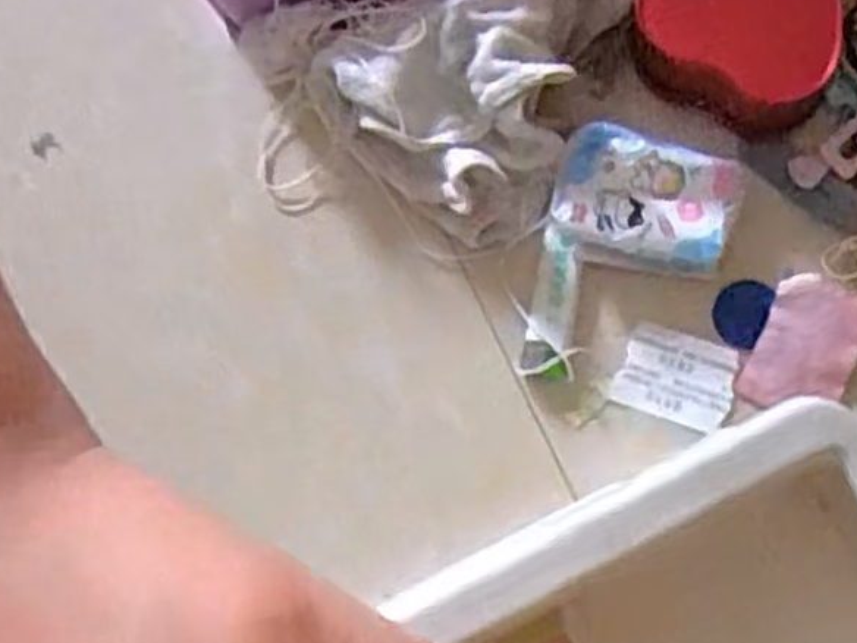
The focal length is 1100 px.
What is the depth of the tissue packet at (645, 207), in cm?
49.9
